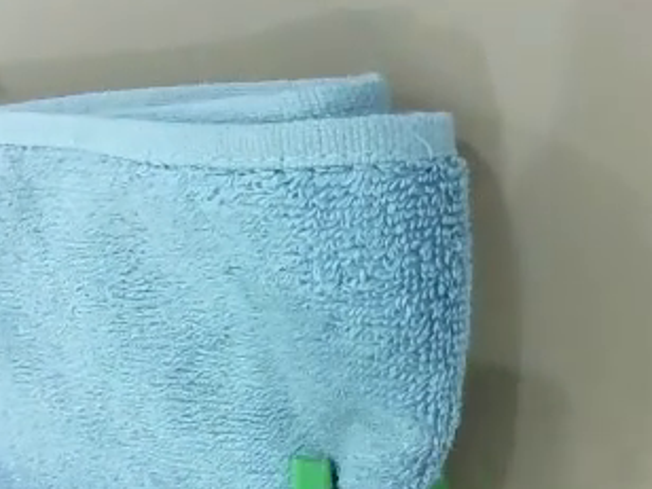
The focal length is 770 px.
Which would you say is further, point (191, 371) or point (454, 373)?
point (191, 371)

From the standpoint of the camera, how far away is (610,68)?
12.8 centimetres

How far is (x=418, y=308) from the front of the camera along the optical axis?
12.4cm

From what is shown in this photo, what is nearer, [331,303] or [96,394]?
[331,303]

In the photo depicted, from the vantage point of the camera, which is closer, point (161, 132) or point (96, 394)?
point (161, 132)

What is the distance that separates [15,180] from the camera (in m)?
0.155

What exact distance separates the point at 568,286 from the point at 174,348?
7.7 cm

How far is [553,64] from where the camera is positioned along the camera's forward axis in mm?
132

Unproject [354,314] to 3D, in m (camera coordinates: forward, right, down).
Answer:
(0.128, 0.005, 0.012)

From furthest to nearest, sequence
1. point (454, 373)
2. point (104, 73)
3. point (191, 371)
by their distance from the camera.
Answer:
1. point (104, 73)
2. point (191, 371)
3. point (454, 373)

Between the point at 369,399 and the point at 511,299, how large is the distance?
3.5 cm

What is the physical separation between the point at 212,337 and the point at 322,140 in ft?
0.148

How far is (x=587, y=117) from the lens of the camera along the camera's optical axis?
13.2 cm

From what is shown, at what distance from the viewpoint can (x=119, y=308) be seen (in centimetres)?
15.1

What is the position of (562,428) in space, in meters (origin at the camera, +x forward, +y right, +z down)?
(0.144, 0.047, 0.036)

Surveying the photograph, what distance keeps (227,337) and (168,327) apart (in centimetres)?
1.4

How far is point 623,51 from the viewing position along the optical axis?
127 millimetres

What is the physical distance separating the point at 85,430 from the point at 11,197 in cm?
5.4

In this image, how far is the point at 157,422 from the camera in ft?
0.505

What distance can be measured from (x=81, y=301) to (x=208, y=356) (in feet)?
0.105

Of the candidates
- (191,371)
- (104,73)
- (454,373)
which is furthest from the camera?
(104,73)

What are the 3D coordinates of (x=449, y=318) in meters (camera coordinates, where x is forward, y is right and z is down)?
(0.124, 0.020, 0.012)

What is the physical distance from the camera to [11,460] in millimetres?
175
